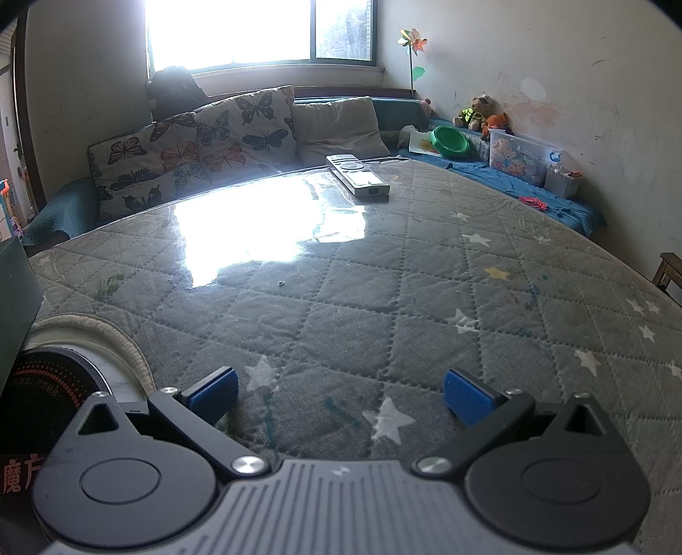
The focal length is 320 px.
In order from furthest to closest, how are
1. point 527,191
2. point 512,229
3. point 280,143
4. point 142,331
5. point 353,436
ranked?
point 280,143 → point 527,191 → point 512,229 → point 142,331 → point 353,436

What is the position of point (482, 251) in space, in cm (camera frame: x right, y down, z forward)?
(11.8, -3.7, 24.5)

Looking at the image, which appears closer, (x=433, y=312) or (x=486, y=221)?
(x=433, y=312)

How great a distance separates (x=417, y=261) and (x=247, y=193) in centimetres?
23.1

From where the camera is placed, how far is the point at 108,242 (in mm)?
267

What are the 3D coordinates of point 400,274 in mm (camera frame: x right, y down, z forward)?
(40, -14, 215)

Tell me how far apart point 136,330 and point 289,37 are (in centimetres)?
286.7

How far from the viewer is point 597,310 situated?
18.2 cm

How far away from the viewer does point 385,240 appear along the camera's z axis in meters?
0.255

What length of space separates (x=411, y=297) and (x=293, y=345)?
0.262 feet

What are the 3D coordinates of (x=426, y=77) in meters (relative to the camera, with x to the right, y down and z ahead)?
(0.694, -1.781, 2.071)

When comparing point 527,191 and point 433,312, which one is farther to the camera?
point 527,191

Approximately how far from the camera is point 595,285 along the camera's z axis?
0.208 meters

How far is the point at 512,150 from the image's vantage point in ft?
4.925

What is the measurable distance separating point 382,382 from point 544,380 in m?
0.089

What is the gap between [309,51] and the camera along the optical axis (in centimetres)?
212.5

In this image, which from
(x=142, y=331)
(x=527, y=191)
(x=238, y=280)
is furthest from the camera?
(x=527, y=191)

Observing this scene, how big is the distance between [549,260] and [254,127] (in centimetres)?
165.2

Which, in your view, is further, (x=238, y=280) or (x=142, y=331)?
(x=238, y=280)

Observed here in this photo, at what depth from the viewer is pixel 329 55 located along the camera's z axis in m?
2.221

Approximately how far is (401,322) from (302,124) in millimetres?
1771

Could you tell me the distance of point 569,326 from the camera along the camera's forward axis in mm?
170

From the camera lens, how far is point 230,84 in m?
1.907
